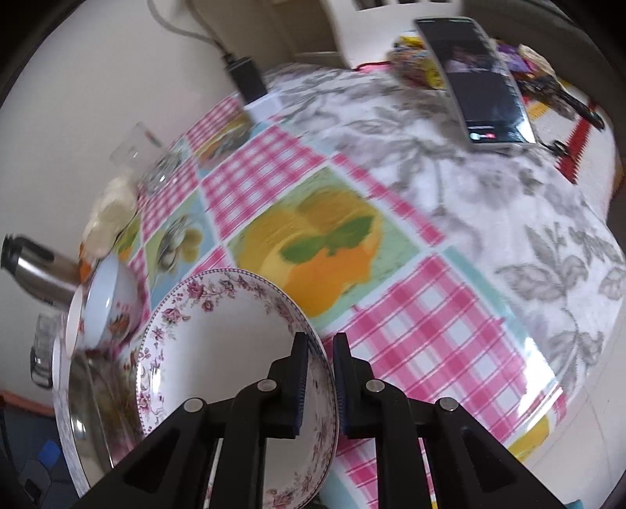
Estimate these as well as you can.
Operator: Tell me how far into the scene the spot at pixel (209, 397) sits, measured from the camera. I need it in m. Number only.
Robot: 0.150
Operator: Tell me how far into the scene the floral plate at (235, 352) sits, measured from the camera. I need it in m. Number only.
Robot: 0.152
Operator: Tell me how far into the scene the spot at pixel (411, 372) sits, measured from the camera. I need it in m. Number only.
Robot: 0.118
